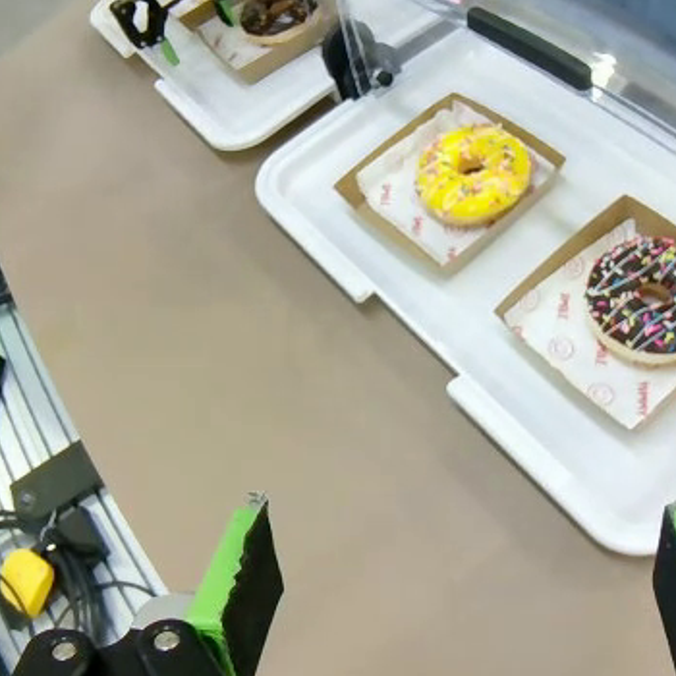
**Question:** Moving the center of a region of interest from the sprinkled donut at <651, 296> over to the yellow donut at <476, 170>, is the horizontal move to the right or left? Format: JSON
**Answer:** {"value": "left"}

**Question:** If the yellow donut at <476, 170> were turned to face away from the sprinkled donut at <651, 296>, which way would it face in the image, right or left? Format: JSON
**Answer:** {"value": "left"}

